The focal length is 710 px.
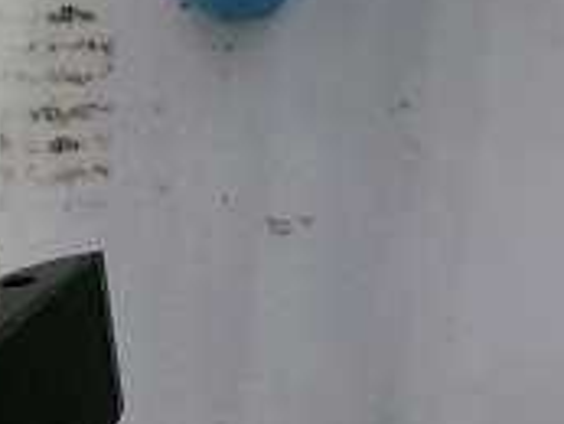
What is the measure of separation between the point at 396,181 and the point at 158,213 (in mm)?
84

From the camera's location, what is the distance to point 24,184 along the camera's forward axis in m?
0.264

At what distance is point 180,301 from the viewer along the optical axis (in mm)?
255

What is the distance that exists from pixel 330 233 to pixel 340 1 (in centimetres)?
8.1

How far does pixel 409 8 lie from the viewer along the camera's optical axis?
24.9 centimetres

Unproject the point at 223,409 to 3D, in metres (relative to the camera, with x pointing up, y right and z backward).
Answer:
(-0.070, -0.020, -0.251)

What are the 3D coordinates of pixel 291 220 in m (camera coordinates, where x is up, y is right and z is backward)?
(-0.003, 0.004, -0.251)

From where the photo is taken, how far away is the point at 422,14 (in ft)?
0.816

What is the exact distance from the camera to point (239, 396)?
0.250 metres

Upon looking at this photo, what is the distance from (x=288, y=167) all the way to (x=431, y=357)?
3.28 inches

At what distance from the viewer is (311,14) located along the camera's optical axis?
254 mm

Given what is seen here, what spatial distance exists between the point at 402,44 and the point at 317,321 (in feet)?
0.333

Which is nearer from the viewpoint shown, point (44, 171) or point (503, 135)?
point (503, 135)

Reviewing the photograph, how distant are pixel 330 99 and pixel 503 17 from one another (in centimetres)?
6.7

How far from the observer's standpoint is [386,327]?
24.5 centimetres

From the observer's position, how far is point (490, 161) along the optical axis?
0.243m

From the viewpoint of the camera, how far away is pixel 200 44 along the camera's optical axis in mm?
259

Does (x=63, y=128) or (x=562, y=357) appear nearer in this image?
(x=562, y=357)

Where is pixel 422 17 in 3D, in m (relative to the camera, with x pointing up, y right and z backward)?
(0.068, 0.050, -0.249)

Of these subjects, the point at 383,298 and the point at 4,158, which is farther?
the point at 4,158

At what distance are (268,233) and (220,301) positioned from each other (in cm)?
3.0
